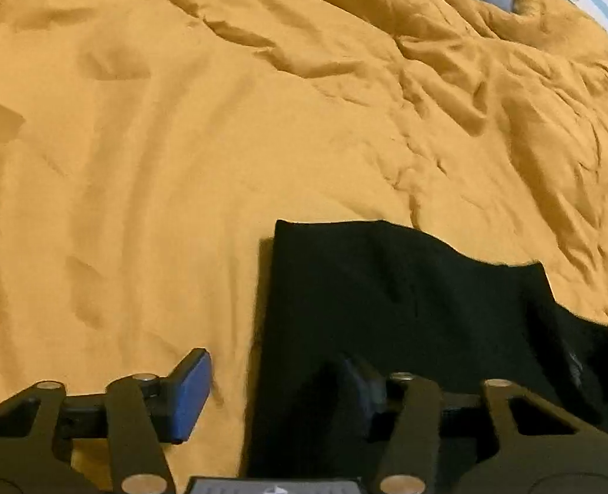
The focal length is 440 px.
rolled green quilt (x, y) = rolled green quilt not visible
point column 231, row 422 camera distance = 0.150 meters
pixel of the rumpled mustard-yellow quilt = column 154, row 108
depth at point column 29, row 399 = 0.081 meters
